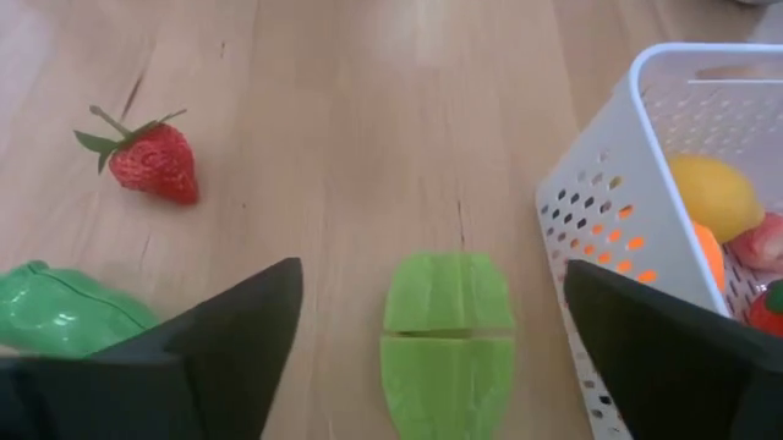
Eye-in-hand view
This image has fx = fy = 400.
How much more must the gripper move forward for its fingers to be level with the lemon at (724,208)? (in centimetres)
6.5 centimetres.
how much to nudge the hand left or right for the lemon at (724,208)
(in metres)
0.135 metres right.
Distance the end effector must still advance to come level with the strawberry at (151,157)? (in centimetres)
5.8 centimetres.
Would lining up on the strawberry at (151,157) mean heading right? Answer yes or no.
No.
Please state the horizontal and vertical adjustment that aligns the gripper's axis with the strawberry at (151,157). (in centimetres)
10.5 centimetres left, 2.3 centimetres up.
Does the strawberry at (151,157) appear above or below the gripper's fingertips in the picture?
Above.
